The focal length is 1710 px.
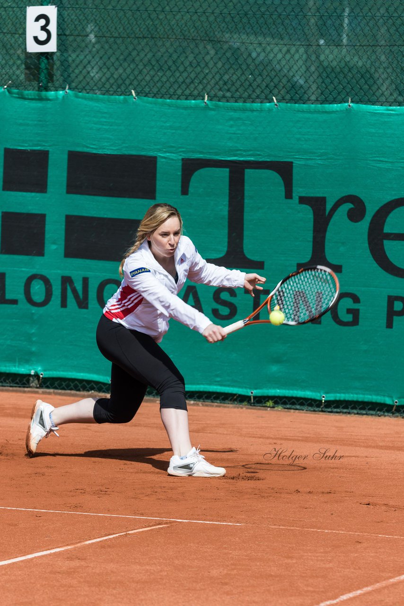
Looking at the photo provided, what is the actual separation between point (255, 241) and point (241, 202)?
1.25ft

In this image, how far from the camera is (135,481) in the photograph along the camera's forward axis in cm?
919

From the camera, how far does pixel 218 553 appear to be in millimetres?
6418

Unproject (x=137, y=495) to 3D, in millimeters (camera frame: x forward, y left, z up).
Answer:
(8461, 320, -954)

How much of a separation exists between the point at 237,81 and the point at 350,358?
246 inches

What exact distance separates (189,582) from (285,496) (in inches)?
113

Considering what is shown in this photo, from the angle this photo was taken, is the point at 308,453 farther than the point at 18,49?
No

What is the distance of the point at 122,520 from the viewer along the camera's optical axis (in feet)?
24.5

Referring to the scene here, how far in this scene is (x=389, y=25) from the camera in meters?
15.4

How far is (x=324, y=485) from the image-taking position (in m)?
9.27

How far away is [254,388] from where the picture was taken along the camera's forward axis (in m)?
14.8

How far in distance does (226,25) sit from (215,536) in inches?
383

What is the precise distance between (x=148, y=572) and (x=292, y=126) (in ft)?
30.0

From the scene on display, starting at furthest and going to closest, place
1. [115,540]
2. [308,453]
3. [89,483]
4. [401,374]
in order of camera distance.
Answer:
[401,374], [308,453], [89,483], [115,540]

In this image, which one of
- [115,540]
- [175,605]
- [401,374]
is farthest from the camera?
[401,374]

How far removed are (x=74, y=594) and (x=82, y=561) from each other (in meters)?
0.70

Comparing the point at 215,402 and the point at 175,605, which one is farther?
the point at 215,402

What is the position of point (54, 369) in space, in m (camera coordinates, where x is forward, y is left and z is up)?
(15.45, 1.34, -0.60)

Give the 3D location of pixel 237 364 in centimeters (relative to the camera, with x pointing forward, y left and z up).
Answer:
(1479, -31, -53)

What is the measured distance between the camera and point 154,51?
54.9 ft

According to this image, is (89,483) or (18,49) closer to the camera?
(89,483)

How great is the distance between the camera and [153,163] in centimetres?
1517

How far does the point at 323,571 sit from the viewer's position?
6012 mm
